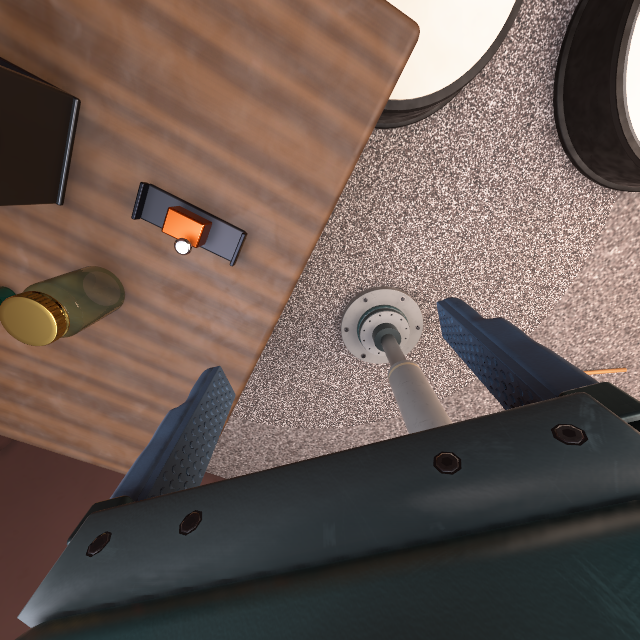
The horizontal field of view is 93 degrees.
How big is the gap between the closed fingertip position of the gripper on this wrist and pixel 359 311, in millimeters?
1219

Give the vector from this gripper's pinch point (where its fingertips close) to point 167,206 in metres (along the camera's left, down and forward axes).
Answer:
(0.217, -0.174, 0.267)

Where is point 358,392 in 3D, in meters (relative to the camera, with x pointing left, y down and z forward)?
(-0.203, 0.383, 1.586)

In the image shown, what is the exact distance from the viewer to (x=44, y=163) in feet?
1.219

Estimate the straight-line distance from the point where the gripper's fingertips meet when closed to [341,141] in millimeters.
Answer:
352

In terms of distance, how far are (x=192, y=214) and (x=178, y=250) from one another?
0.187ft

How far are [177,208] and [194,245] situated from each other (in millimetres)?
51

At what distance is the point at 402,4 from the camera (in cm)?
82.6

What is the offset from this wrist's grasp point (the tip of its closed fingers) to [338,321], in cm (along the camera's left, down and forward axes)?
(-8.3, -0.9, 127.3)

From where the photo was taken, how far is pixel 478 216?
124.6 centimetres

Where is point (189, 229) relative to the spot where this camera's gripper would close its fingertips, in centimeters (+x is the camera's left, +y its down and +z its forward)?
(17.7, -13.5, 24.4)

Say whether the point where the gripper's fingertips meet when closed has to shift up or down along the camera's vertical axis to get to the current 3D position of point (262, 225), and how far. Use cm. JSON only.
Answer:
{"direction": "up", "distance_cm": 15.3}

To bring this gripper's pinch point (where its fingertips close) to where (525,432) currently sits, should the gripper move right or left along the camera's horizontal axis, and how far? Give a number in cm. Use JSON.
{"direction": "right", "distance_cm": 3.2}

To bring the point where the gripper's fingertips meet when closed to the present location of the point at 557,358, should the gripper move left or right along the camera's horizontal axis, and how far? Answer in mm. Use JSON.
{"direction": "right", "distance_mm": 62}

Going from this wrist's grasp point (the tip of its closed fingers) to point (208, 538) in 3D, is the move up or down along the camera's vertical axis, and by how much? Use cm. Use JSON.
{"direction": "down", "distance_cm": 2.4}

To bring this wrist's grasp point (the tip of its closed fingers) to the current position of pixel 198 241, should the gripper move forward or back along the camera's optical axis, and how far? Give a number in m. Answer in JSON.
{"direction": "forward", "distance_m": 0.251}

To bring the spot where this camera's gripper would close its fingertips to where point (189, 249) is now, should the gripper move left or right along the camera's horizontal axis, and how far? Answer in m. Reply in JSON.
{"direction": "left", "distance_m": 0.174}

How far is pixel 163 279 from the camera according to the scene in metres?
0.468

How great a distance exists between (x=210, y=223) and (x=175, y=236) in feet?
0.162

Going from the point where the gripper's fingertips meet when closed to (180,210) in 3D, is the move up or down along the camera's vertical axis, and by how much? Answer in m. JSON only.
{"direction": "up", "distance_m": 0.160}
